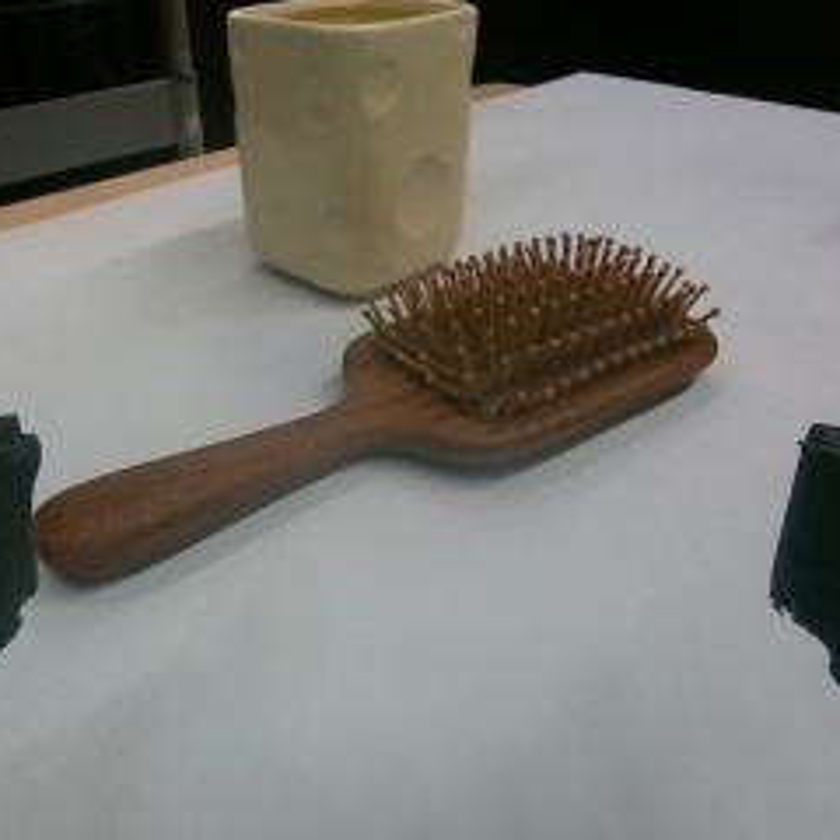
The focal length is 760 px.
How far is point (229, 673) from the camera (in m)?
0.181
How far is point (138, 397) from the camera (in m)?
0.279
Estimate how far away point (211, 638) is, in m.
0.190
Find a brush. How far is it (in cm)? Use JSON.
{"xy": [540, 337], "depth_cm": 25.1}
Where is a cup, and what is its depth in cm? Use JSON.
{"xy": [351, 68], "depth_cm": 27.6}
